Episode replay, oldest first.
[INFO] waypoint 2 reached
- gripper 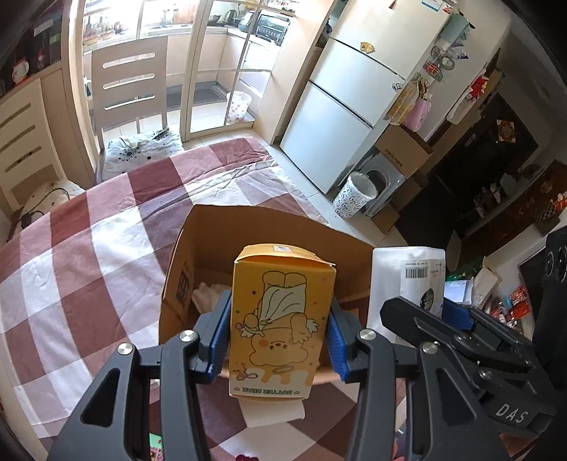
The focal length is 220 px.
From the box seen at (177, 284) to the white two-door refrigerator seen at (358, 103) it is 134 centimeters.
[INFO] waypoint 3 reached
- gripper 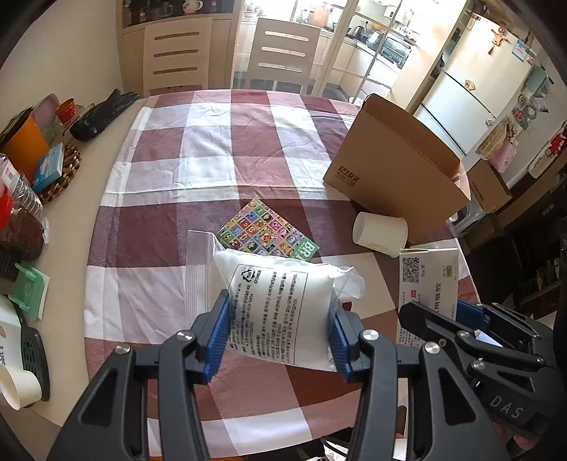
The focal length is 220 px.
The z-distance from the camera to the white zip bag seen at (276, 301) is 10 centimeters.
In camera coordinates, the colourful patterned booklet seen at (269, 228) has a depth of 28 centimeters.
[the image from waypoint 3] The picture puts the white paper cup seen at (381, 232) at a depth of 31 centimeters.
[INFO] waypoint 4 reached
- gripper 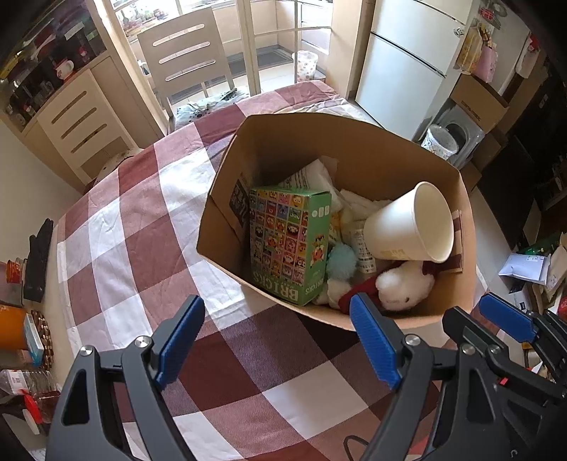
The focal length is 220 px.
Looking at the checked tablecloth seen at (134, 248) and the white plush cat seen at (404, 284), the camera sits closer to the white plush cat.
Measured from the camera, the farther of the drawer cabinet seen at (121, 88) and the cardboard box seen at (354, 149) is the drawer cabinet.
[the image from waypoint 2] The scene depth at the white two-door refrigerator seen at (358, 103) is 105 centimeters.
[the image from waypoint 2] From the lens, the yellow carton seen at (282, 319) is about 9 centimeters away.
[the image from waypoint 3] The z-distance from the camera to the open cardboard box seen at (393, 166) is 29 centimeters.
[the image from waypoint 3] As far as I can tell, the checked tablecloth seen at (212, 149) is 39 centimeters from the camera.
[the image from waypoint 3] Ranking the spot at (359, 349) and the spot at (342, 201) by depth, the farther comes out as the spot at (342, 201).
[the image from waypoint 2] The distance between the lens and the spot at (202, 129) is 159 centimeters.
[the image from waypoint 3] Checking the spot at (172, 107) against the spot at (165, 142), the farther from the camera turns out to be the spot at (172, 107).
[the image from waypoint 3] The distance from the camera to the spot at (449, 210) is 28 centimeters.
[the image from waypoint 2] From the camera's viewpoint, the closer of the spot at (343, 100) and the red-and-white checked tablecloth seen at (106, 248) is the red-and-white checked tablecloth seen at (106, 248).
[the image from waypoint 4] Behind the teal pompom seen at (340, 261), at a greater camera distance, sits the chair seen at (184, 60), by 45 centimeters.
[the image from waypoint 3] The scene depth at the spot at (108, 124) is 38 centimeters.
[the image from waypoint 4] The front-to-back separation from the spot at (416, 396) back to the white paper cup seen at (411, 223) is 10 centimeters.
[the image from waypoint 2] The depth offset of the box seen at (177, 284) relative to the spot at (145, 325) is -8 centimeters.
